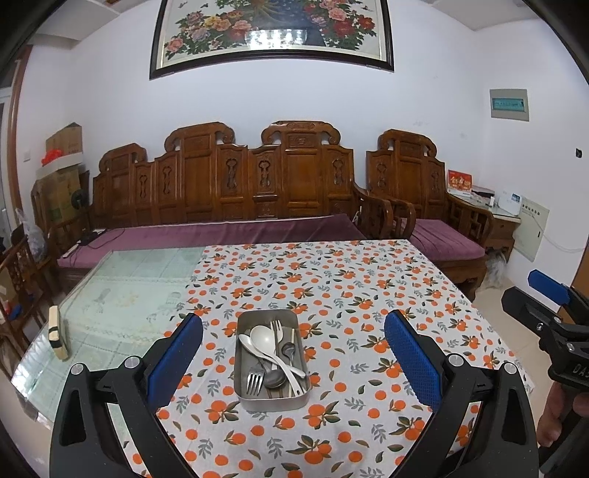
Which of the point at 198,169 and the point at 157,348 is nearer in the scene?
the point at 157,348

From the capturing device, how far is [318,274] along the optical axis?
2.266 ft

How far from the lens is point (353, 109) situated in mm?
1323

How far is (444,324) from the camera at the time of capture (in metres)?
0.46

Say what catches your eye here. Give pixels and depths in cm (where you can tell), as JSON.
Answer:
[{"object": "orange-print tablecloth", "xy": [331, 294], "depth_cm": 59.7}, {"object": "small wooden block", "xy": [56, 333]}, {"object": "rectangular metal tray", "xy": [271, 398]}, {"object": "carved wooden sofa", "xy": [258, 191], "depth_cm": 143.9}]

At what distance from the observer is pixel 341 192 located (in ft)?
4.81

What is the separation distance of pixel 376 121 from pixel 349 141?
271 millimetres

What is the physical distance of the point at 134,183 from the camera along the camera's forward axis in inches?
53.30

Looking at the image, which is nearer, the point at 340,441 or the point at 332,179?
the point at 340,441

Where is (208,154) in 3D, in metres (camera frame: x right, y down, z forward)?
(-0.581, -0.645, 1.358)

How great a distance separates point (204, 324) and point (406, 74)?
199.6cm

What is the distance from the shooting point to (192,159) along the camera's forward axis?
4.454ft

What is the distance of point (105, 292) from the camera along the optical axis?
562mm

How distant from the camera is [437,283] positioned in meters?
0.62

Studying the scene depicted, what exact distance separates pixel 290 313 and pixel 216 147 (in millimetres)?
1311

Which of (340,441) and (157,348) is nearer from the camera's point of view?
(157,348)

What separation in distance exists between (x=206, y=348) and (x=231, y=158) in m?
1.28

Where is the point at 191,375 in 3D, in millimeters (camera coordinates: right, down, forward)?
(-199, 244, 359)
